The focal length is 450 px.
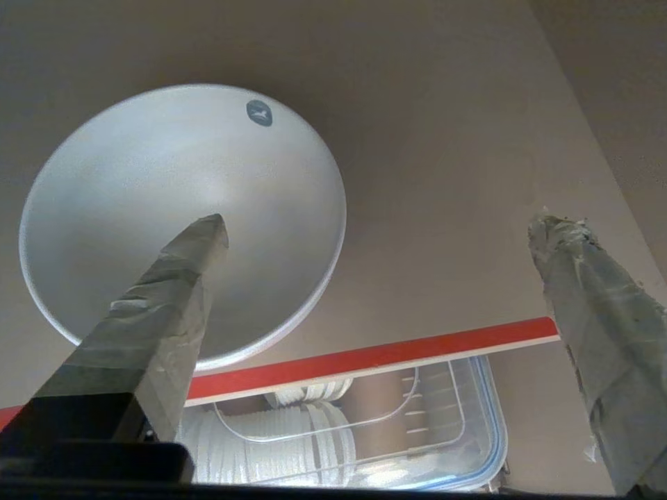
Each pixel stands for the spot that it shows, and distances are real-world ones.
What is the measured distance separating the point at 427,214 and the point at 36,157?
220mm

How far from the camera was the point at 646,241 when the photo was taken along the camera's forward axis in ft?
0.731

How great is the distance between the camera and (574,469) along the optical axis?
328 mm

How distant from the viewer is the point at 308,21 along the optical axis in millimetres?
308

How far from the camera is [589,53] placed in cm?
24.5

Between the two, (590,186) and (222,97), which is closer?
(222,97)

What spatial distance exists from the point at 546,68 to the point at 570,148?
63 millimetres

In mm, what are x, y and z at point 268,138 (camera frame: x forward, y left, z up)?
(208, 30, 51)

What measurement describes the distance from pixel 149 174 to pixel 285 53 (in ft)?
0.442

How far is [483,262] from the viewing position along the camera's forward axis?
22.8cm

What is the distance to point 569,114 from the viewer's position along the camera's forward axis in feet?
0.869

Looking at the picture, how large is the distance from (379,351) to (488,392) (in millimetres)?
224

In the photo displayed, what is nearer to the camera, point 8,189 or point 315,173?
point 315,173

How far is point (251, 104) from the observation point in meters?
0.203

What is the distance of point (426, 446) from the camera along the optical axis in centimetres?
37.1

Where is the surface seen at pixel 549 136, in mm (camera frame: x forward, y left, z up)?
(261, -128, 67)

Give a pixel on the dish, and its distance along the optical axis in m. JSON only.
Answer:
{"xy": [178, 174], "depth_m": 0.223}

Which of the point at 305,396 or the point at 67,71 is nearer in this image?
the point at 67,71
